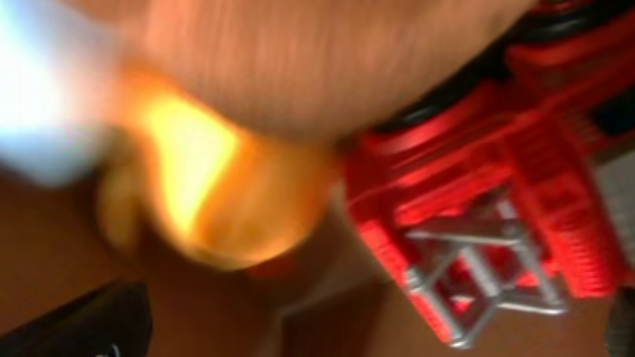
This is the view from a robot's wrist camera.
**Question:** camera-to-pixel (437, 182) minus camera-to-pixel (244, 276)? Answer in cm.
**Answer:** about -8.5cm

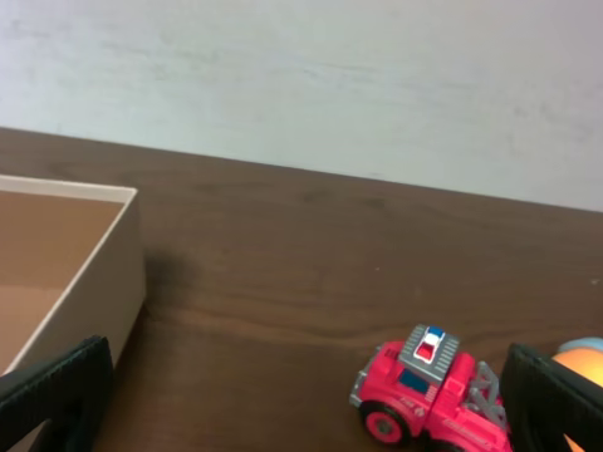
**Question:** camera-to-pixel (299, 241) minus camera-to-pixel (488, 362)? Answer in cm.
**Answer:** about 11.9cm

